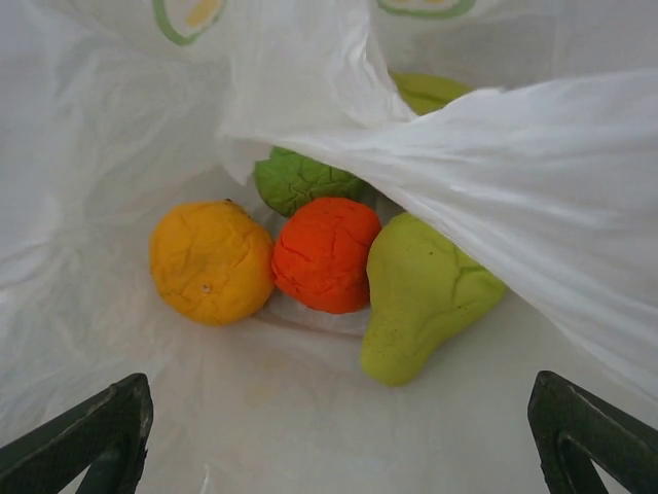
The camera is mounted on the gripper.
**Which has less clearance from the photo's bottom edge, the green fruit at x=298, y=180 or the orange at x=211, y=261?**
the orange

**If the wrist camera were remounted upside down, on which side of the orange at x=211, y=261 would the gripper show up in its photos, right or left?**
left

**If this shot were printed on clear film and looked at from the back, would the orange at x=211, y=261 appear on the right or left of the yellow-green pear?**
right

**Which would a vertical shutter slit moving right-to-left across the frame expose first, the yellow-green pear or the green fruit at x=298, y=180?**
the yellow-green pear

**Scanning the photo from top to bottom, which of the green fruit at x=298, y=180 or the yellow-green pear would you reach first?**
the green fruit

